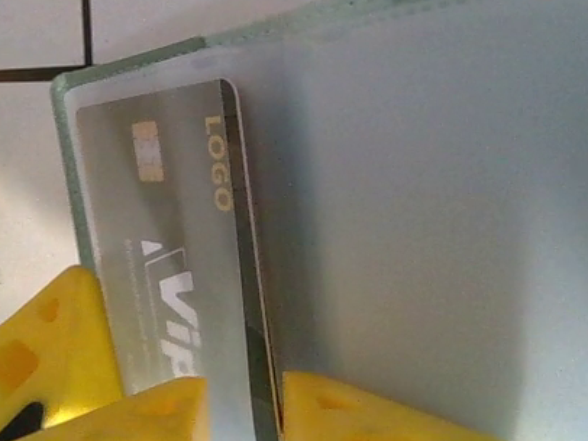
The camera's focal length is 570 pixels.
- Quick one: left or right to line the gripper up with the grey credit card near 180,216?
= left
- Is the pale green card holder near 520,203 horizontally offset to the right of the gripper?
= yes
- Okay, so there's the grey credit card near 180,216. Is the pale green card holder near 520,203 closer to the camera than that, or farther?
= closer
